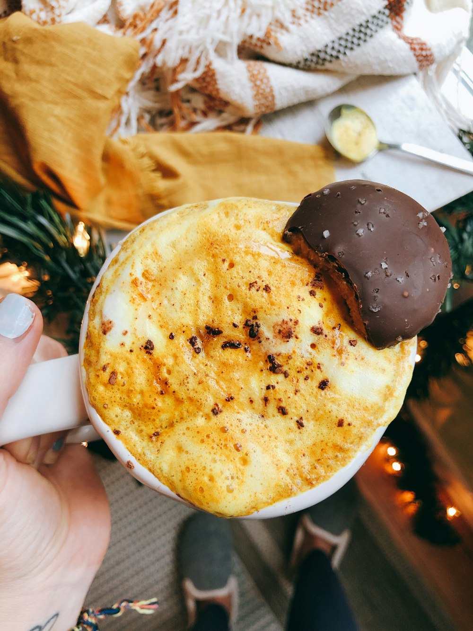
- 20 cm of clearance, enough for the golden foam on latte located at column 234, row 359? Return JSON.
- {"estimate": true}
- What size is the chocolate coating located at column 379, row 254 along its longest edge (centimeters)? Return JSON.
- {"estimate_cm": 4.8}
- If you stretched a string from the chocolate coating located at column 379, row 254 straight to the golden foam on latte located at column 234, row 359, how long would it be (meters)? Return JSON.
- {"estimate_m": 0.052}
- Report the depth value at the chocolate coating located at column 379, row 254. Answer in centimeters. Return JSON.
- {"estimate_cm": 15.3}
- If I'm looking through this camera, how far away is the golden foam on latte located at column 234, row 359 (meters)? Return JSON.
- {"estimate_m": 0.165}
